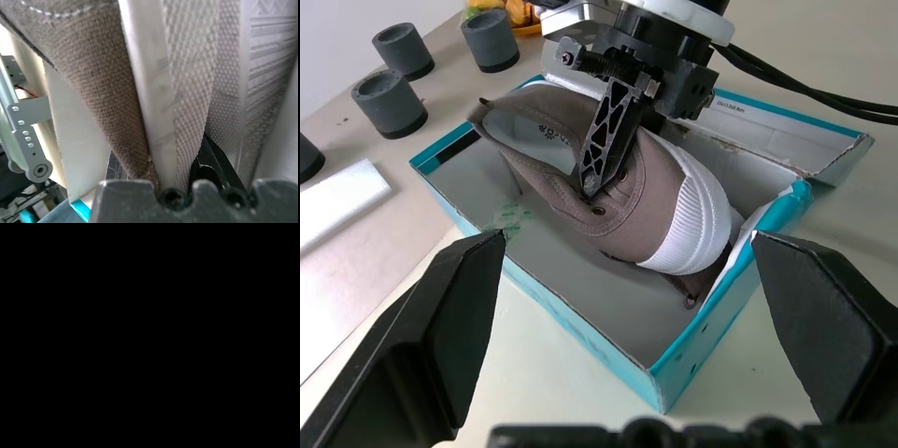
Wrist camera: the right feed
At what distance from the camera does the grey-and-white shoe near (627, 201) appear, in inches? 8.4 inches
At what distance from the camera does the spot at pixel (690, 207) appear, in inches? 7.7 inches
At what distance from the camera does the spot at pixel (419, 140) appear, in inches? 16.9 inches
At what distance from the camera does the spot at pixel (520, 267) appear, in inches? 8.3 inches
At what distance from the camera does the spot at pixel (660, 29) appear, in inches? 6.8 inches
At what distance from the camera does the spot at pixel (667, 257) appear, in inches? 8.2 inches
